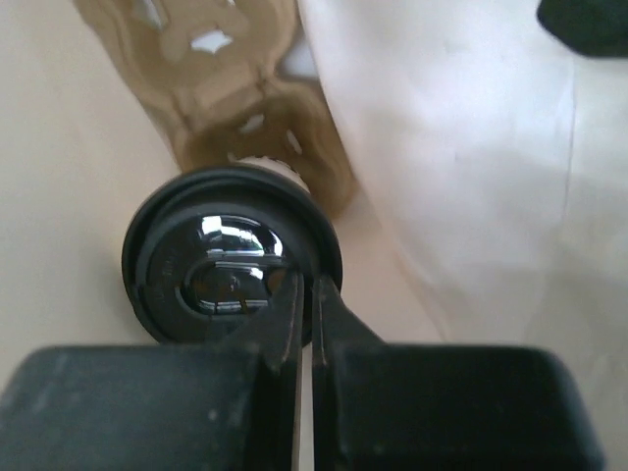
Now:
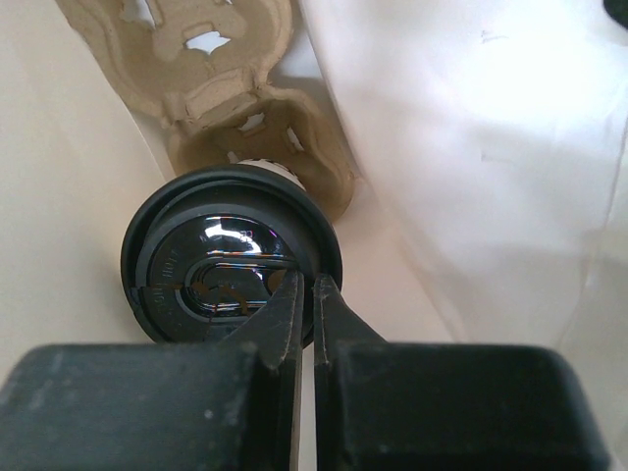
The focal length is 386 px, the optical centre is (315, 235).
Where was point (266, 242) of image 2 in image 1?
moved
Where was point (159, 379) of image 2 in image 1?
on the gripper
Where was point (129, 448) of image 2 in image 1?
on the gripper
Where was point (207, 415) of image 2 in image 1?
on the gripper
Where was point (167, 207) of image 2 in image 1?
moved
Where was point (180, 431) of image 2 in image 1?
on the gripper
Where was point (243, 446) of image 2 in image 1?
on the gripper
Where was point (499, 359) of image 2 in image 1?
on the gripper
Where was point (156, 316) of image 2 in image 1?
moved
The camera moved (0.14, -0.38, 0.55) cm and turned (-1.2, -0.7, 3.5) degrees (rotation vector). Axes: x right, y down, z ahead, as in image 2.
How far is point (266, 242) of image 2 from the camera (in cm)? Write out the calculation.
In image 1: it moved, so can't triangulate
Depth: about 14.1 cm
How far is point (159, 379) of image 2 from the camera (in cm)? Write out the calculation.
In image 1: it moves with the camera, so can't triangulate
Depth: about 3.2 cm
